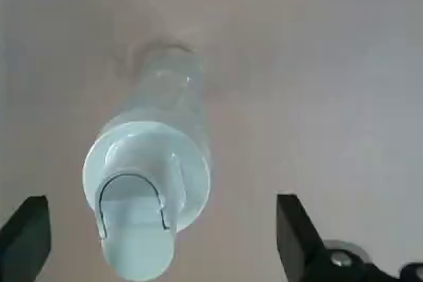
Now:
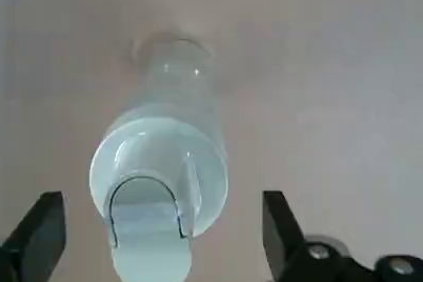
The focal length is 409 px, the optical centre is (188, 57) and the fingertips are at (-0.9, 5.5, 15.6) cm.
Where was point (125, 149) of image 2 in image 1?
[115, 150]
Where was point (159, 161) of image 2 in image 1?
[144, 160]
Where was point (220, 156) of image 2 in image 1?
[201, 155]
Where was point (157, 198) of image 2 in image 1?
[142, 193]
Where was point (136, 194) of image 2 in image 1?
[123, 189]
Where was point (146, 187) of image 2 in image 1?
[132, 184]
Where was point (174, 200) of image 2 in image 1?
[157, 195]
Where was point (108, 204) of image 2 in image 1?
[98, 199]
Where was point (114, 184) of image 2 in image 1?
[103, 181]
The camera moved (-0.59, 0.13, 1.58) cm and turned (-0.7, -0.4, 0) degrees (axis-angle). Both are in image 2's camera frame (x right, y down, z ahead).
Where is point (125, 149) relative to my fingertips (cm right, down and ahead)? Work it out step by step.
Same point in image 1: (115, 150)
Lens distortion: small
Without the rotation = (115, 150) rotated by (0.7, 0.4, 0) degrees = (118, 145)
Shift in x = 118 - 125 = -7 px, too small to triangulate
Depth by eye: about 17.0 cm
Right of the camera = (x - centre x) * depth / focal length = (125 - 188) * 17.0 / 409 = -2.6 cm
Down from the camera = (y - centre y) * depth / focal length = (149 - 57) * 17.0 / 409 = 3.8 cm
From the fingertips = (right, down, depth) - fingertips = (-2.6, 3.8, 17.0) - (-0.9, 5.5, 15.6) = (-1.7, -1.7, 1.4) cm
Between the fingers? no
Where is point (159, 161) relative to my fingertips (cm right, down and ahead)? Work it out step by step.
Same point in image 1: (144, 160)
Lens distortion: small
Without the rotation = (144, 160) rotated by (0.7, 0.4, 0) degrees = (147, 155)
Shift in x = 147 - 159 = -12 px
Pixels from centre = 147 - 188 = -41 px
Depth = (focal length * move right - pixels from centre * move ahead) / shift = (409 * (-0.59) - (-41) * 1.58) / (-12) = (-241.31 - (-64.78)) / (-12) = -176.53 / (-12) = 14.7 cm
Right of the camera = (x - centre x) * depth / focal length = (159 - 188) * 14.7 / 409 = -1.0 cm
Down from the camera = (y - centre y) * depth / focal length = (161 - 57) * 14.7 / 409 = 3.7 cm
From the fingertips = (right, down, depth) - fingertips = (-1.0, 3.7, 14.7) - (-0.9, 5.5, 15.6) = (-0.1, -1.8, -0.9) cm
Between the fingers? maybe
